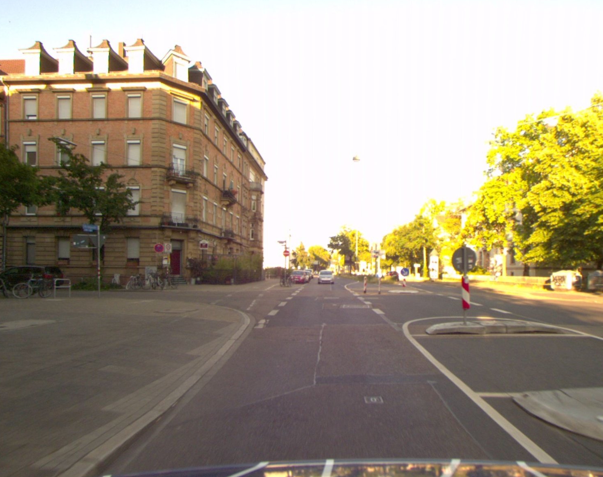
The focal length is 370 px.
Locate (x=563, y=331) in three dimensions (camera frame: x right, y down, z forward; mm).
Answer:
(6492, 2271, 8540)

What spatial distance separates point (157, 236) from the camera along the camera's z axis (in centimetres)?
2912

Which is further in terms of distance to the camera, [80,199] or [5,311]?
[80,199]

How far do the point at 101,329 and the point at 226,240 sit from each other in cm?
2840

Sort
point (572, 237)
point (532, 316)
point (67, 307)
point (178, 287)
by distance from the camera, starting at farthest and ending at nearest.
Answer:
point (572, 237), point (178, 287), point (67, 307), point (532, 316)

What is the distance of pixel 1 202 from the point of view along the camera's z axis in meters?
17.8

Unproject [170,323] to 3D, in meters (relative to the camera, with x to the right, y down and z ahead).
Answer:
(-3.52, 2.33, 10.24)

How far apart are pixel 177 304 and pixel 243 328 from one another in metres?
7.01

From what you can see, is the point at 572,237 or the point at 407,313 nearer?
the point at 407,313

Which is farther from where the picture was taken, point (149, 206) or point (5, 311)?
point (149, 206)

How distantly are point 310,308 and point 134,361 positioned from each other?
30.7 feet

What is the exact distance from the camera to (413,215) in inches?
2488

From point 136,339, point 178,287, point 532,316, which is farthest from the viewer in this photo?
point 178,287

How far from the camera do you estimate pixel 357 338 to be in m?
8.37

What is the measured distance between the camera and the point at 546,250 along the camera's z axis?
30.9 meters

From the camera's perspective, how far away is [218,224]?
119 ft

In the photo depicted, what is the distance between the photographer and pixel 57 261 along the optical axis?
30.4 meters

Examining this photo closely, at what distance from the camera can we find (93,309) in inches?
526

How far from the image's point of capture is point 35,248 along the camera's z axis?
30588 mm

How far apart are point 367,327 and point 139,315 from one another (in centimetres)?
706

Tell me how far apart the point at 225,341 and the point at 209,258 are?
2589 centimetres

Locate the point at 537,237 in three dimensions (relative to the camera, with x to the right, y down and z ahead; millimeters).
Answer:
(20722, -132, 31171)

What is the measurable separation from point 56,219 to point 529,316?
3250cm
